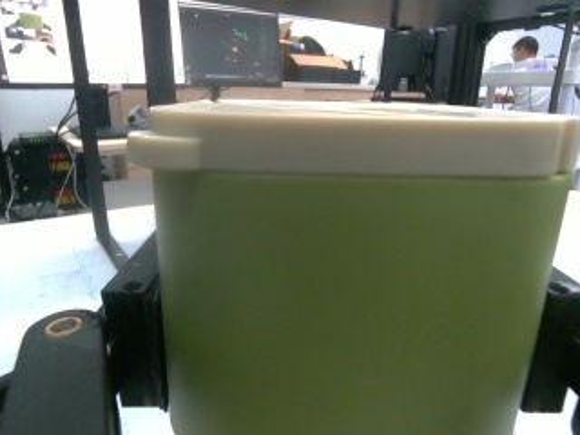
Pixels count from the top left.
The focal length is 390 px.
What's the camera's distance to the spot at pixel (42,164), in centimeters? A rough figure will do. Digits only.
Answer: 240
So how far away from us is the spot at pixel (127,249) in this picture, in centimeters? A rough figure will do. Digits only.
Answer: 33
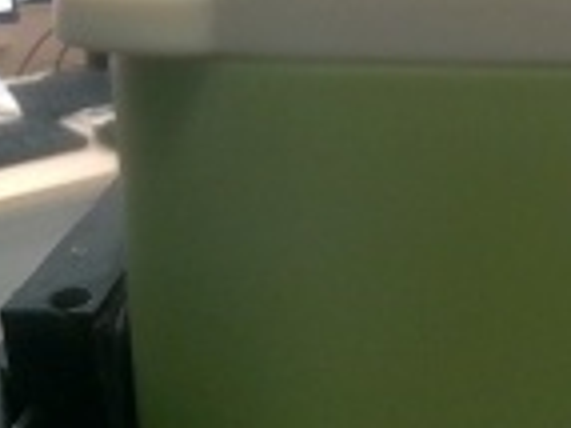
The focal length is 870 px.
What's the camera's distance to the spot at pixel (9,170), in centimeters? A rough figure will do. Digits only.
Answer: 117
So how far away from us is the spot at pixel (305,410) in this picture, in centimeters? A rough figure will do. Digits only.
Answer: 6
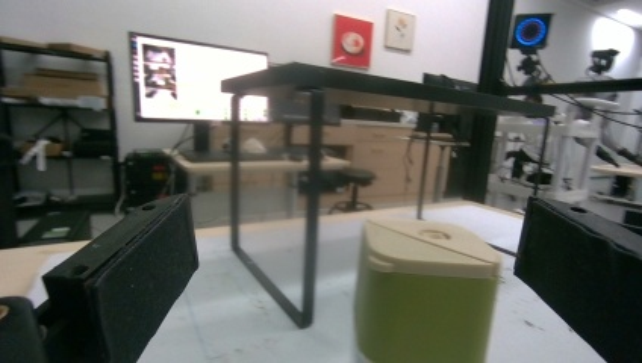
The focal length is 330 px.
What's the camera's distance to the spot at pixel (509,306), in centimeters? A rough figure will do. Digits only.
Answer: 34
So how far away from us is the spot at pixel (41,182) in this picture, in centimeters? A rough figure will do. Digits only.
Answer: 260
